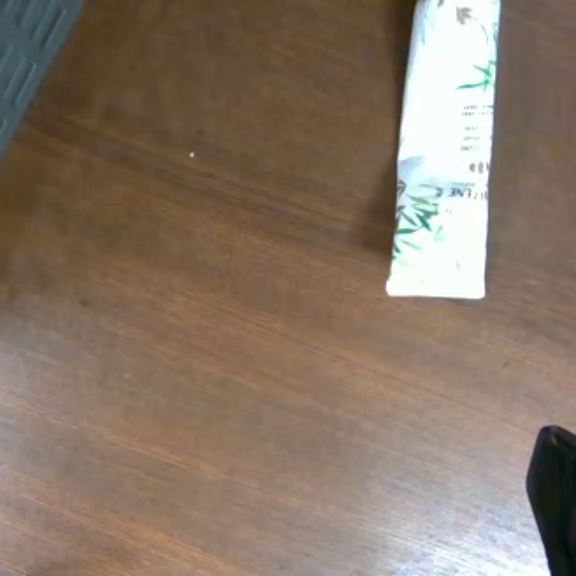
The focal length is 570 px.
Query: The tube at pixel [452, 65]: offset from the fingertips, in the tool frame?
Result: Right: 115 mm / up: 29 mm / forward: 275 mm.
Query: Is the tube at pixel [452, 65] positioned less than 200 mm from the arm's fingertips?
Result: No.
